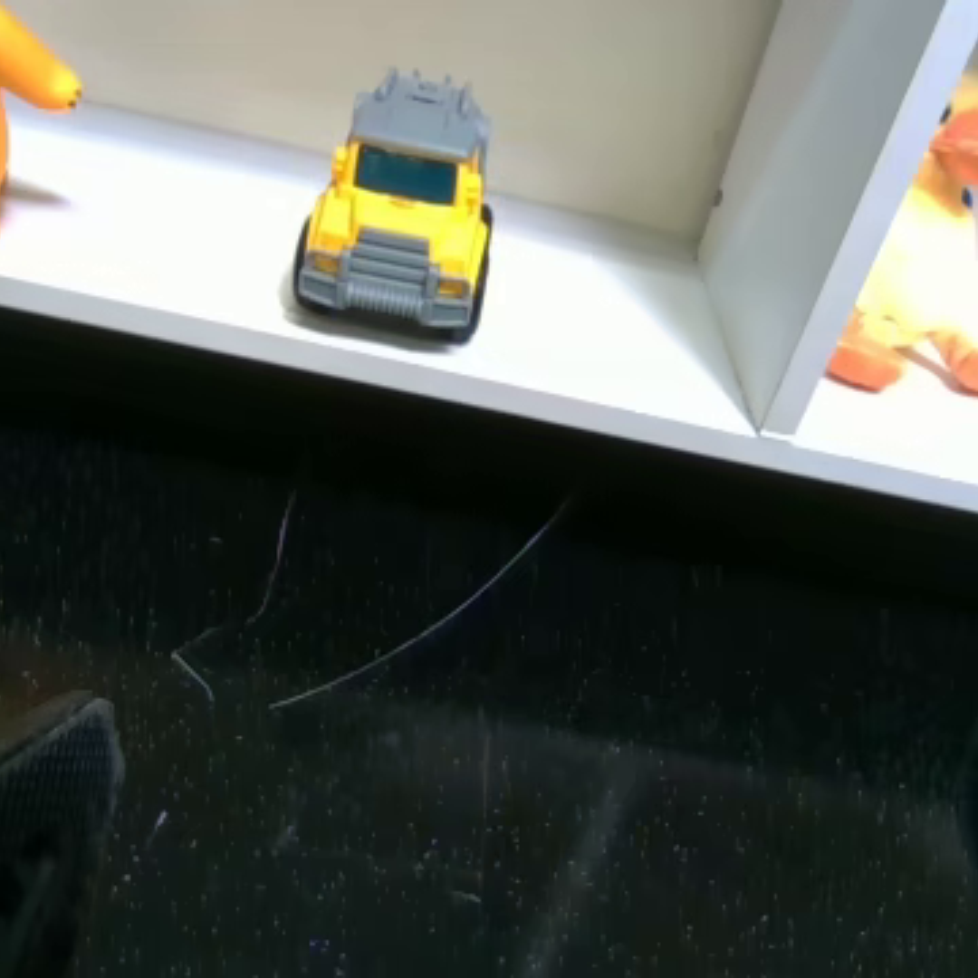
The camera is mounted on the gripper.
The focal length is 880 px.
In the real world, how wide is the yellow truck?
=> 2.1 inches
longest dimension the yellow truck
=> 3.1 inches
Tell me the distance between the yellow duck plush at (919, 297) and the yellow truck at (392, 248).
=> 8.5 inches
